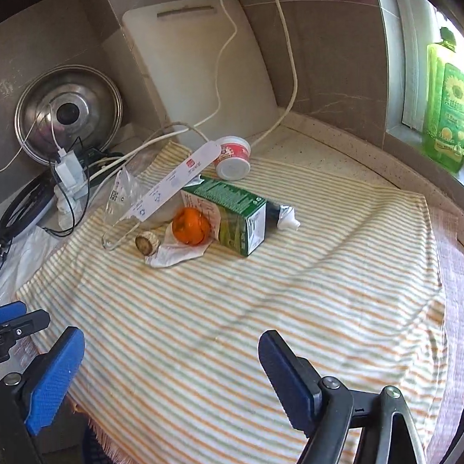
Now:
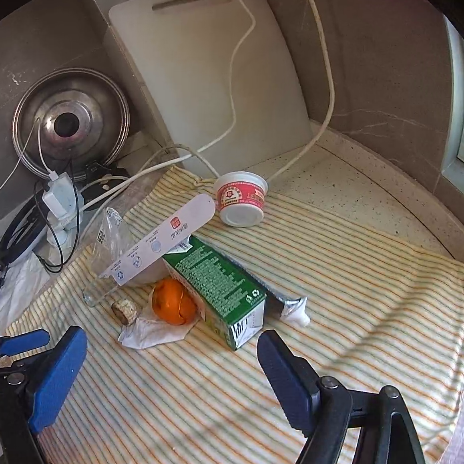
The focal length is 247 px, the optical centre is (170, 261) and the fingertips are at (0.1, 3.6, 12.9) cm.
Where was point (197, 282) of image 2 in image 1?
[214, 197]
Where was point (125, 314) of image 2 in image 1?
[150, 240]
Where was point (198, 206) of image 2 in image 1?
[207, 149]
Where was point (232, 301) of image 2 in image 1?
[243, 204]
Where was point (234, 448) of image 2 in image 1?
[269, 323]
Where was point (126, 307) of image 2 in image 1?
[150, 235]
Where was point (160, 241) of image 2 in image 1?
[179, 178]
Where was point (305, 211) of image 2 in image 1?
[281, 166]
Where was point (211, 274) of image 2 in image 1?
[223, 192]
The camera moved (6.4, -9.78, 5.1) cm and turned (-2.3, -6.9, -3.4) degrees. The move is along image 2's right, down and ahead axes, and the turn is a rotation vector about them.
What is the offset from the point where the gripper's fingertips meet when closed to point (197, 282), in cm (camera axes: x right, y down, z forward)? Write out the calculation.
Match in image 1: (214, 197)
Lens distortion: small
With the camera's turn undone = (214, 197) rotated by (2.3, 6.9, 3.4) degrees = (250, 188)
Parallax in y = 188 - 282 = -94 px
Pixels from centre = 188 - 261 = -73 px
Depth = (focal length * move down - pixels from centre * move ahead) / parallax = (247 * (-9.78) - (-73) * 5.1) / (-94) = (-2415.66 - (-372.3)) / (-94) = -2043.36 / (-94) = 21.7 cm
Right of the camera = (x - centre x) * depth / focal length = (197 - 170) * 21.7 / 247 = 2.4 cm
Down from the camera = (y - centre y) * depth / focal length = (282 - 261) * 21.7 / 247 = 1.8 cm
Offset = (right, down, depth) - fingertips = (2.4, 1.8, 21.7) - (0.1, 3.6, 12.9) = (2.3, -1.8, 8.8) cm
Is that point where the fingertips would close? no
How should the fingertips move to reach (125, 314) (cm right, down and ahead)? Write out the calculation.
Match in image 1: (150, 240)
Lens distortion: small
With the camera's turn undone = (150, 240) rotated by (2.3, 6.9, 3.4) degrees = (181, 230)
Parallax in y = 230 - 314 = -84 px
Pixels from centre = 230 - 261 = -31 px
Depth = (focal length * move down - pixels from centre * move ahead) / parallax = (247 * (-9.78) - (-31) * 5.1) / (-84) = (-2415.66 - (-158.1)) / (-84) = -2257.56 / (-84) = 26.9 cm
Right of the camera ≈ -5.0 cm
Down from the camera ≈ 5.9 cm
Offset = (right, down, depth) - fingertips = (-5.0, 5.9, 26.9) - (0.1, 3.6, 12.9) = (-5.1, 2.3, 14.0) cm
Is that point where the fingertips would close? no
